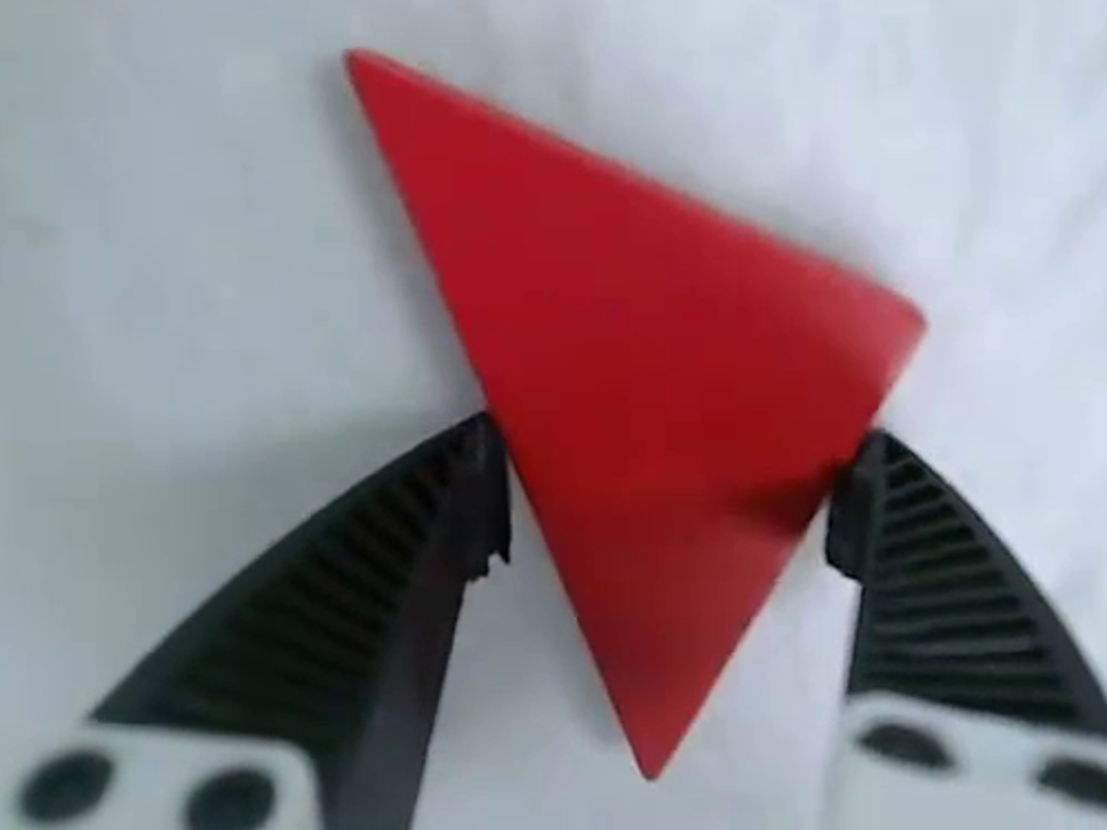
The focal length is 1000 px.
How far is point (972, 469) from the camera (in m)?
0.122
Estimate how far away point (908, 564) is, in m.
0.097
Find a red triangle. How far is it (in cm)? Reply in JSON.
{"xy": [679, 369], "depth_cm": 11.6}
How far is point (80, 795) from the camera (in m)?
0.073
